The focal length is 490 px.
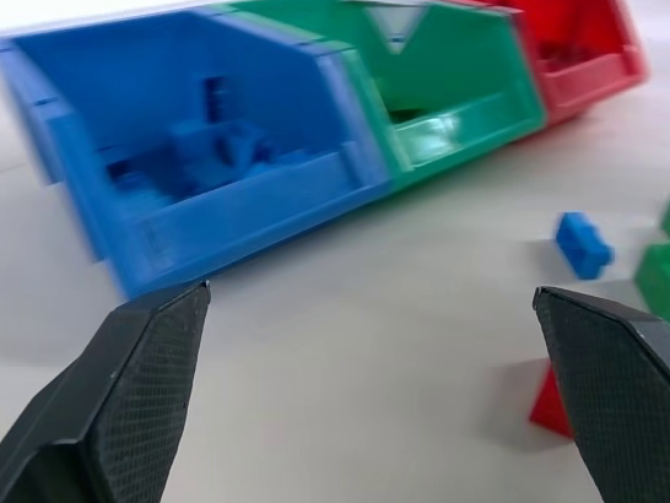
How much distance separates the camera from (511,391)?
6.25 inches

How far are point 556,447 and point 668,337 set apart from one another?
0.277ft

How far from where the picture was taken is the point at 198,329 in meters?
0.095

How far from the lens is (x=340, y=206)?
0.697 ft

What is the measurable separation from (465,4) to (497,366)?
24.2cm

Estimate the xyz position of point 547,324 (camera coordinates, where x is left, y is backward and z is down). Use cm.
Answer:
(-4.4, -9.8, 1.5)

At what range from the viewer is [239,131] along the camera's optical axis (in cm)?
27.9

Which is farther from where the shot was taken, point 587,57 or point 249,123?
point 587,57

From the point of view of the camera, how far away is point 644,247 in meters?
0.225

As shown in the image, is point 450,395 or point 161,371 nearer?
point 161,371

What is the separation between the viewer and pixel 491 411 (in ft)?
0.500

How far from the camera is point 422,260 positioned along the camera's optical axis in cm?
21.8

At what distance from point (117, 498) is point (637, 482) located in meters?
0.072

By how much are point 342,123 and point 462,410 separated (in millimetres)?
132

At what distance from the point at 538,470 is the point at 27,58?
0.289 m

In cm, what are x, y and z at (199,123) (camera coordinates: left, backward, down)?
(8.0, -28.8, -7.5)

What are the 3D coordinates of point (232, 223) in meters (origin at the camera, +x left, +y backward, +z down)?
(0.039, -0.185, -0.010)

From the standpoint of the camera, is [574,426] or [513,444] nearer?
[574,426]

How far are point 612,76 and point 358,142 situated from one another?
22.0cm

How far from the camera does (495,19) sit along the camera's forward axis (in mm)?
291

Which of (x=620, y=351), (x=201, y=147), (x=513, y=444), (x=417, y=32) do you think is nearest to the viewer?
(x=620, y=351)

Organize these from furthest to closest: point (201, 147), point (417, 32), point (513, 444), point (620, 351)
point (417, 32) → point (201, 147) → point (513, 444) → point (620, 351)

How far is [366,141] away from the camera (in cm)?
22.2
